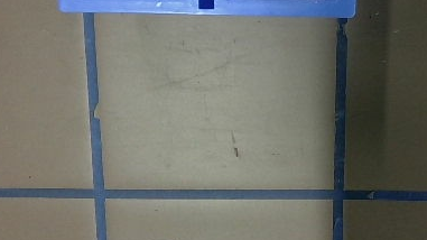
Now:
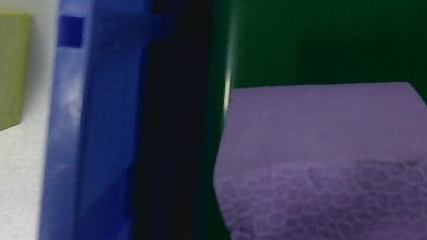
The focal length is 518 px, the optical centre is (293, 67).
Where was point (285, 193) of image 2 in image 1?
out of view
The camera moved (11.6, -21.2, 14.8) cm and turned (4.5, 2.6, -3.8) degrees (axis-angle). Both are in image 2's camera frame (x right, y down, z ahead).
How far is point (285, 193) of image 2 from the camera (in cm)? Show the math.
In image 1: out of view, so can't triangulate
Estimated depth ≈ 13.2 cm
